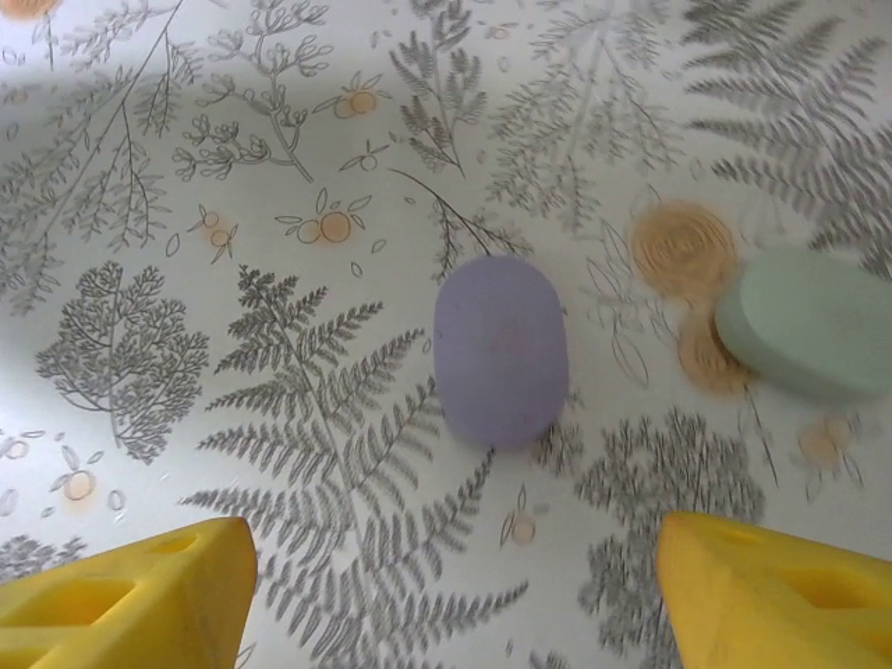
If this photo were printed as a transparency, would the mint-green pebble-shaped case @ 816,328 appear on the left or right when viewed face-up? Right
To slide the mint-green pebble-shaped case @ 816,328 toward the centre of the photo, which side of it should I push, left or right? Right
